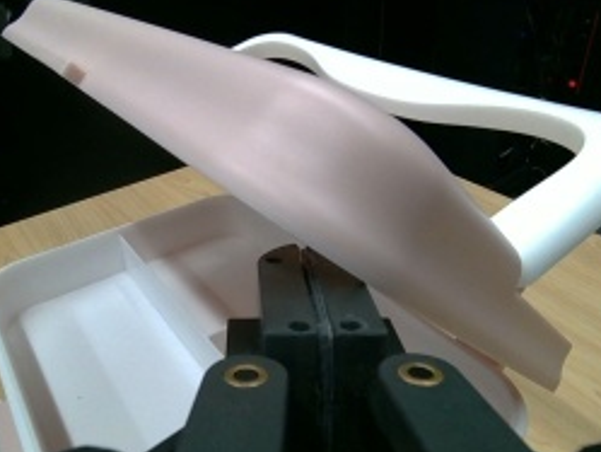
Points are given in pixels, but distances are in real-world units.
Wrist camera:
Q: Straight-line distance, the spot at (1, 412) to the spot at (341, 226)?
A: About 17.1 cm.
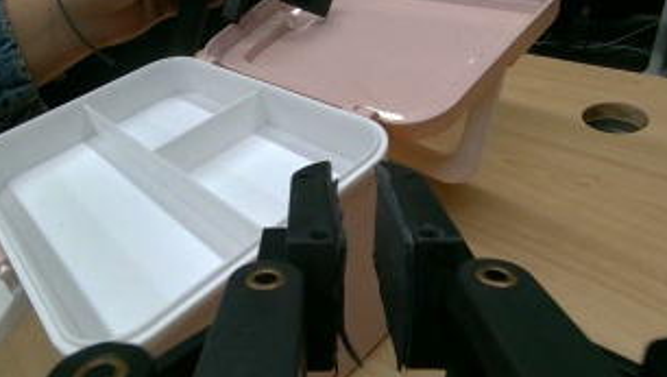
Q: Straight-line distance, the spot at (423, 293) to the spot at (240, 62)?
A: About 31.5 cm.
